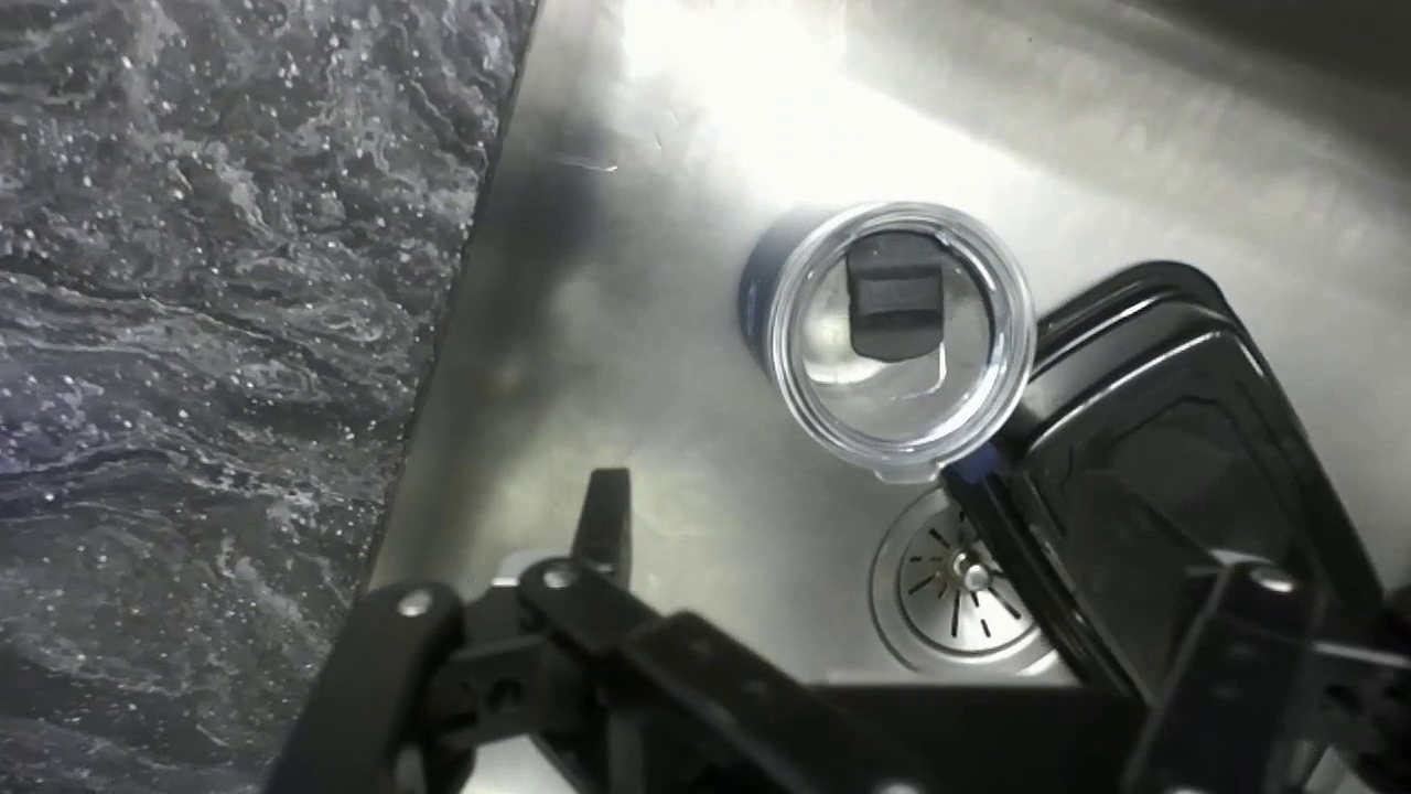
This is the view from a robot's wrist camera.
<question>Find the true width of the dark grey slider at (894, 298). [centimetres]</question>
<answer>Around 3.2 cm.</answer>
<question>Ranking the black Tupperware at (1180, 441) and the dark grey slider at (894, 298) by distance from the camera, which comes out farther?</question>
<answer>The black Tupperware.</answer>
